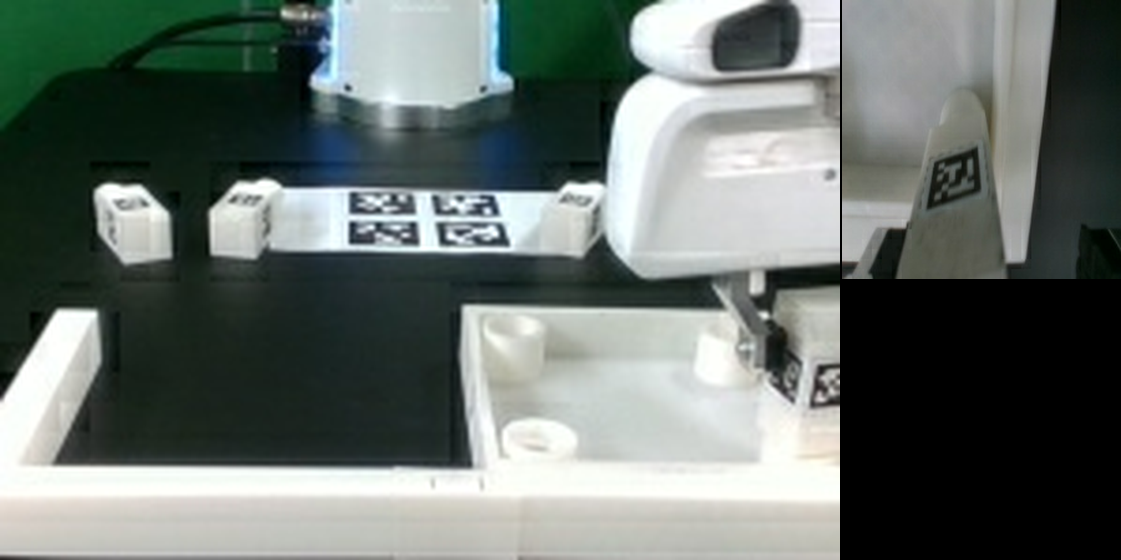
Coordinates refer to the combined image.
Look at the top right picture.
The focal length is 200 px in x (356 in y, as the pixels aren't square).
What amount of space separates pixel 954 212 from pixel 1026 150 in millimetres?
65

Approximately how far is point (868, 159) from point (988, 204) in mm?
109

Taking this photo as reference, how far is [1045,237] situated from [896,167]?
0.420 ft

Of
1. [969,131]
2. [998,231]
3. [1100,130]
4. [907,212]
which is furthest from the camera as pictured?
[1100,130]

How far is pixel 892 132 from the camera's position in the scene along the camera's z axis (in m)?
0.138

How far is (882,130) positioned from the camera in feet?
0.448

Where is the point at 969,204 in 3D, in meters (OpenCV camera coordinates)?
(-0.005, 0.014, 0.072)

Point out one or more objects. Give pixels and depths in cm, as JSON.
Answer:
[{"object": "slab", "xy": [898, 75], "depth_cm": 12.9}, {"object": "leg", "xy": [958, 187], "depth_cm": 7.8}]

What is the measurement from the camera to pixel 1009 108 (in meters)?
0.115

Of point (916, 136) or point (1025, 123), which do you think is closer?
point (1025, 123)

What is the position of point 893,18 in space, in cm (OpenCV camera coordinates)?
(-5.5, -4.1, 12.1)

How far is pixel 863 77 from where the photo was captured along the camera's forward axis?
0.418 feet

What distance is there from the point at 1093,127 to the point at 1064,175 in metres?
0.030

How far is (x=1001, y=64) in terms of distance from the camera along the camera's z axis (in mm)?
108

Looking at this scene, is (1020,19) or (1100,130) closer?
(1020,19)

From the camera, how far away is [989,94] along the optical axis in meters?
0.138

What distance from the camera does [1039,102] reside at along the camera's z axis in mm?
116

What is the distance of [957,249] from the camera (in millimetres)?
62
